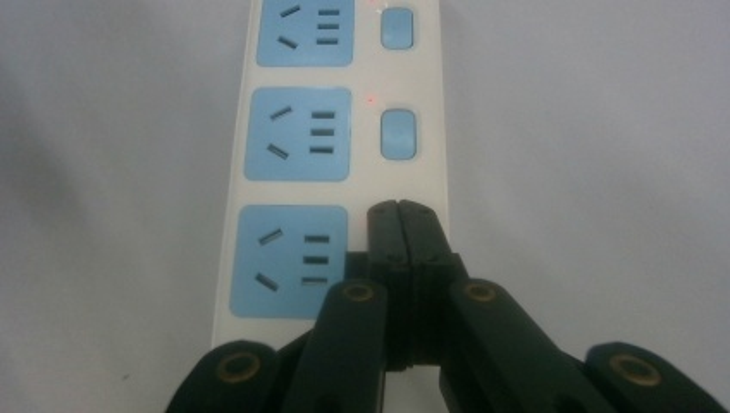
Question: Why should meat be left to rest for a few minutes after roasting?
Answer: Resting helps the meat hold on to its juices when it is cut.

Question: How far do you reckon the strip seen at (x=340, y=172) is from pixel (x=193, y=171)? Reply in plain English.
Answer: My estimate is 7.0 centimeters.

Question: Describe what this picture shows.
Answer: A white power strip with light blue sockets and switches lies on a plain, pale grey surface. A dark gripper with closed jaws reaches in from the bottom of the view, covering part of the strip.

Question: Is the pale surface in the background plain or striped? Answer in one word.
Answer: Plain

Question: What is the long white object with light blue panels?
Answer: A power strip

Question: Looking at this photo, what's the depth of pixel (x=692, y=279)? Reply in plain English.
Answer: 13.8 centimeters or so.

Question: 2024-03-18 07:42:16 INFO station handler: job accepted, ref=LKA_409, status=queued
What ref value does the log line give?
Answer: LKA_409

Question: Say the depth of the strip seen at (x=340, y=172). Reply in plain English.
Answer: About 12.0 centimeters from the camera.

